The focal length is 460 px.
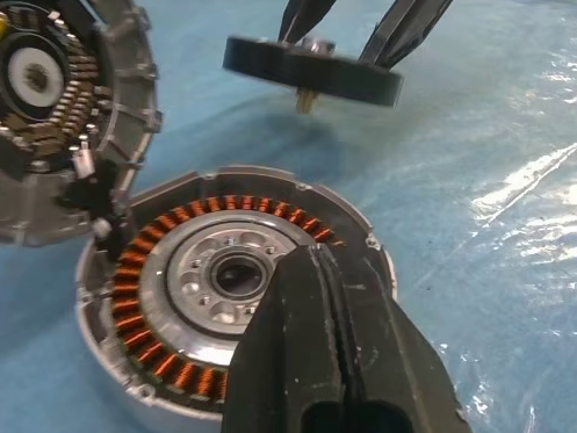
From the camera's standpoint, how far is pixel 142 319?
0.424ft

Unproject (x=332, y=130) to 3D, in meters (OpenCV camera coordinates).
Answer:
(0.025, -0.048, 0.260)

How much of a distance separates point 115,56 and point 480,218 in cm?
17.3

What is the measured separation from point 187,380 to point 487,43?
1.165ft

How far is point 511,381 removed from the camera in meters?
0.16

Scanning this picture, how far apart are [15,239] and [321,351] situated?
0.300 ft

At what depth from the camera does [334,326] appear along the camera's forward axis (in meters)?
0.07

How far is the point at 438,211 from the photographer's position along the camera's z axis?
22.1 centimetres

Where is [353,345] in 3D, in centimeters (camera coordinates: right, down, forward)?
(0.9, 1.8, 6.5)

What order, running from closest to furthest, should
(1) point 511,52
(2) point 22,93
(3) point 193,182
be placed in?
(2) point 22,93
(3) point 193,182
(1) point 511,52

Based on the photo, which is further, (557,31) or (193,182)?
(557,31)

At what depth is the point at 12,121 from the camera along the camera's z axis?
116 millimetres

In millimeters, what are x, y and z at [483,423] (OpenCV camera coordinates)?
(63, 67, 149)

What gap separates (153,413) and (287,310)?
6.3 cm

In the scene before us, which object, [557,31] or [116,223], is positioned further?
[557,31]

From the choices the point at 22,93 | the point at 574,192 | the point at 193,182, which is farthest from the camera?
the point at 574,192

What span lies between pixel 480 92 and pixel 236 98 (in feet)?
0.54

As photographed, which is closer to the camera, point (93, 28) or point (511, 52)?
point (93, 28)

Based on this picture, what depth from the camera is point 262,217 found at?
0.526ft

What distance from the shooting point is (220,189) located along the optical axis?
6.73 inches

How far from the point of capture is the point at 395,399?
2.29 inches

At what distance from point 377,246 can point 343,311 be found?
8.5 centimetres

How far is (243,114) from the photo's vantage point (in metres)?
0.26
